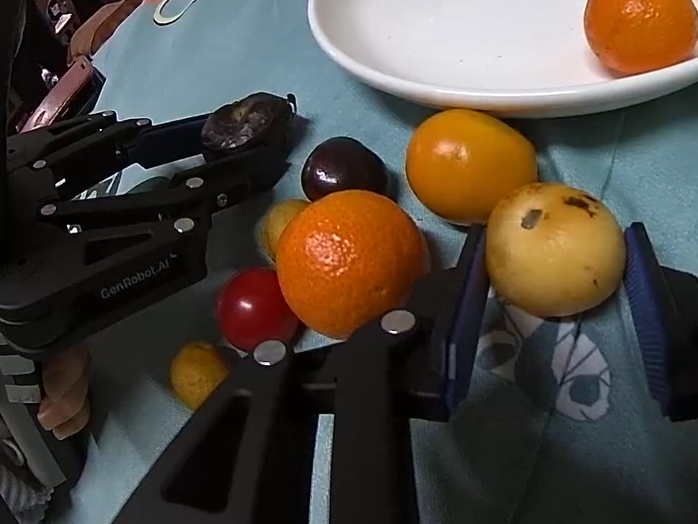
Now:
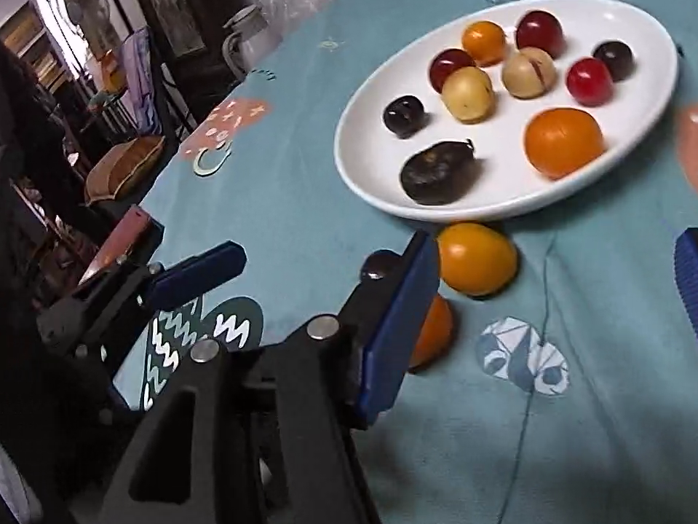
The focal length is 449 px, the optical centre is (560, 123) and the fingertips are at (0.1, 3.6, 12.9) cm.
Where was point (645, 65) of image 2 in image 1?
out of view
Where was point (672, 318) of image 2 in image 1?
out of view
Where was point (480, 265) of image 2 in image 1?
[483, 178]
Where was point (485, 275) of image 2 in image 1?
[487, 193]
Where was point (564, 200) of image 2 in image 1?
[632, 108]
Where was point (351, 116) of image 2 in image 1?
out of view
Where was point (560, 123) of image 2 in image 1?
out of view
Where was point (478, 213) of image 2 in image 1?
[496, 100]
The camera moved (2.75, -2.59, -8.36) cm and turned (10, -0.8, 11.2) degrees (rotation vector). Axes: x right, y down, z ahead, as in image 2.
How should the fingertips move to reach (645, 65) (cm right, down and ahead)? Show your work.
Match in image 1: out of view, so can't triangulate
Depth ≈ 31.5 cm
Right of the camera = (x − centre x) × depth ÷ focal length = (645 − 560) × 31.5 ÷ 449 = 6.0 cm
Down from the camera = (y − centre y) × depth ÷ focal length = (65 − 123) × 31.5 ÷ 449 = -4.1 cm
From the fingertips = (right, down, depth) − fingertips = (6.0, -4.1, 31.5) − (0.1, 3.6, 12.9) = (5.9, -7.7, 18.6) cm
Would closing now pinch that exact spot? no
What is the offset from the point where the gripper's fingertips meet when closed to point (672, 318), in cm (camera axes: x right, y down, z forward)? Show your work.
Match in image 1: out of view, so can't triangulate
Depth ≈ 18.3 cm
Right of the camera ≈ 5.0 cm
Down from the camera ≈ 8.7 cm
From the fingertips = (right, down, depth) − fingertips = (5.0, 8.7, 18.3) − (0.1, 3.6, 12.9) = (4.9, 5.1, 5.4) cm
Would closing now pinch that exact spot? no
